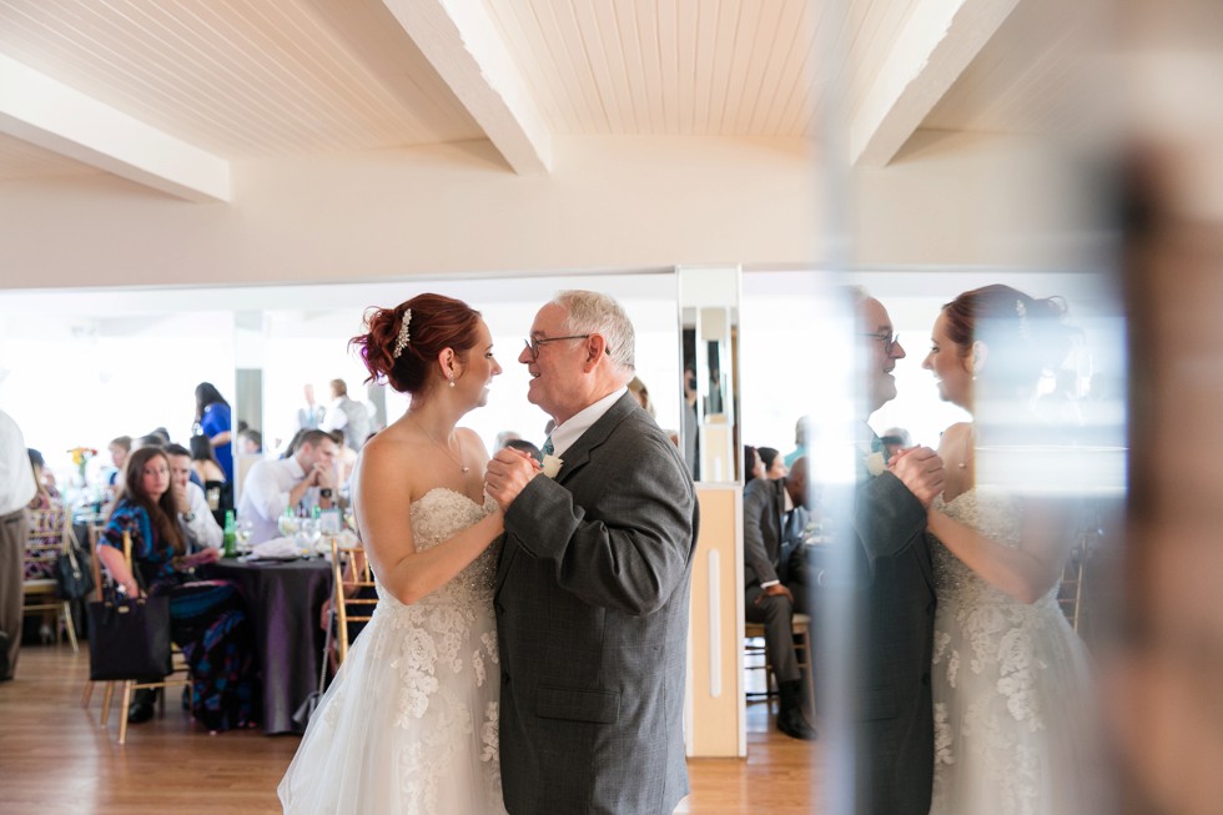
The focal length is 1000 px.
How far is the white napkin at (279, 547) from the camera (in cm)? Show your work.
Edges: (250, 552), (302, 549)
Physical span: about 28.7 cm
Span in pixels = sqrt((302 - 250)^2 + (552 - 549)^2) = 52 px
Depth = focal length * physical span / span in pixels = 1000 * 28.7 / 52 = 551.9 cm
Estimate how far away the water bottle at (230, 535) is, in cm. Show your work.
Edges: (229, 509), (230, 556)
Physical span: about 26.9 cm
Span in pixels = sqrt((230 - 229)^2 + (556 - 509)^2) = 47 px
Depth = focal length * physical span / span in pixels = 1000 * 26.9 / 47 = 572.3 cm
